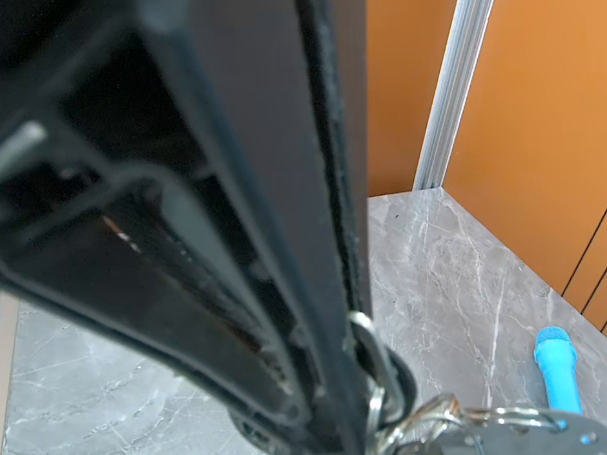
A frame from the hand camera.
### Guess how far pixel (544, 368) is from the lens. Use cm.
49.2

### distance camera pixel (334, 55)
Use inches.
2.4

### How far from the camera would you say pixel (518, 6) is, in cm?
63.5

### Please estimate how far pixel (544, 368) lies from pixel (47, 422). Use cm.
52.8

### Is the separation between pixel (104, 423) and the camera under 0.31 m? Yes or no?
No.

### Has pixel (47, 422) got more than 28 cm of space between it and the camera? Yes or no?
Yes.

